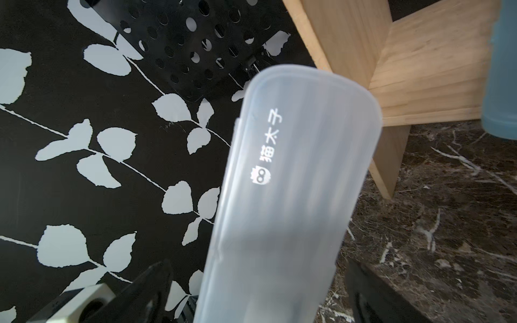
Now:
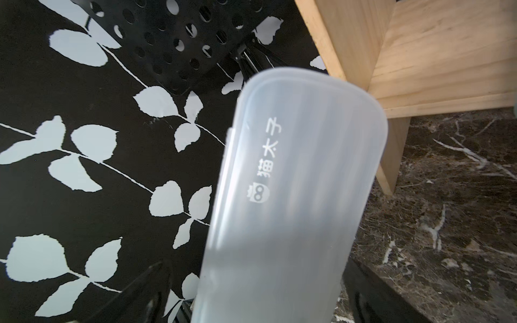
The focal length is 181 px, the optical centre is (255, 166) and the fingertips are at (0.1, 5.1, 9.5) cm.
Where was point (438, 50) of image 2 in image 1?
[425, 67]
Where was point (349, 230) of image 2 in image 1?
[342, 217]
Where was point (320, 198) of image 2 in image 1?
[318, 184]
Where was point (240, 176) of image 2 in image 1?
[245, 161]
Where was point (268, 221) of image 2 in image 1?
[269, 204]
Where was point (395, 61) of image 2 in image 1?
[388, 76]
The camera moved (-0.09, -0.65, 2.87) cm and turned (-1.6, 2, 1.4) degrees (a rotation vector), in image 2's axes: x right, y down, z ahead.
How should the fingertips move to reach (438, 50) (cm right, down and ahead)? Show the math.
Same point in image 1: (425, 67)
Lens distortion: small
Without the rotation = (425, 67) rotated by (1.6, -2, -1.4) degrees = (414, 60)
Parallax in x = 414 - 438 = -24 px
Pixels from centre = 414 - 255 = 159 px
Depth = (focal length * move right - pixels from centre * move ahead) / parallax = (181 * (-0.09) - 159 * 2.87) / (-24) = (-16.29 - 456.33) / (-24) = -472.62 / (-24) = 19.7 cm
Right of the camera ≈ 19.9 cm
Down from the camera ≈ -11.8 cm
From the fingertips = (right, down, depth) - fingertips = (19.9, -11.8, 19.7) - (0.1, 5.1, 9.5) = (19.8, -16.9, 10.2) cm
Between the fingers? no
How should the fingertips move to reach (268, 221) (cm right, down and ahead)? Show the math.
Same point in image 1: (269, 204)
Lens distortion: small
Without the rotation = (269, 204) rotated by (1.6, -2, -1.4) degrees = (263, 198)
Parallax in y = 198 - 221 = -23 px
Pixels from centre = 198 - 166 = 32 px
Depth = (focal length * move down - pixels from centre * move ahead) / parallax = (181 * (-0.65) - 32 * 2.87) / (-23) = (-117.65 - 91.84) / (-23) = -209.49 / (-23) = 9.1 cm
Right of the camera ≈ 0.7 cm
Down from the camera ≈ 2.6 cm
From the fingertips = (right, down, depth) - fingertips = (0.7, 2.6, 9.1) - (0.1, 5.1, 9.5) = (0.6, -2.5, -0.4) cm
Between the fingers? no
